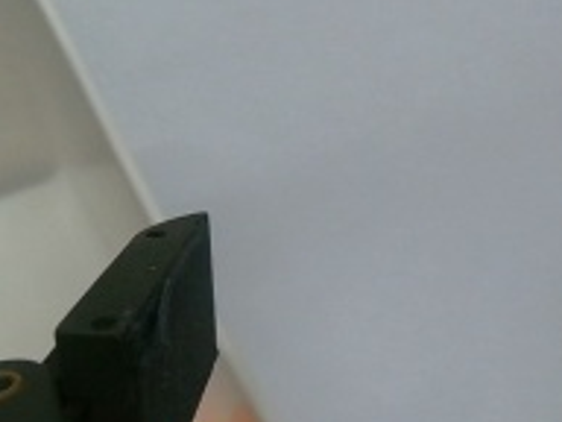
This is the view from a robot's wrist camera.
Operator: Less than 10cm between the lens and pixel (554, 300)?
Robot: Nope.
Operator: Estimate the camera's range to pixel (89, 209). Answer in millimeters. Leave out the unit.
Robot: 246
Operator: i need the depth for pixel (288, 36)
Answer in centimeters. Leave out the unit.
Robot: 31.4
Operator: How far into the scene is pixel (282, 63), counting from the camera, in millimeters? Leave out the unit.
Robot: 306
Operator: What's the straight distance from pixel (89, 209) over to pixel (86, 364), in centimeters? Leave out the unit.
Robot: 18.2
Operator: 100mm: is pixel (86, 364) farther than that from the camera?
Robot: Nope.
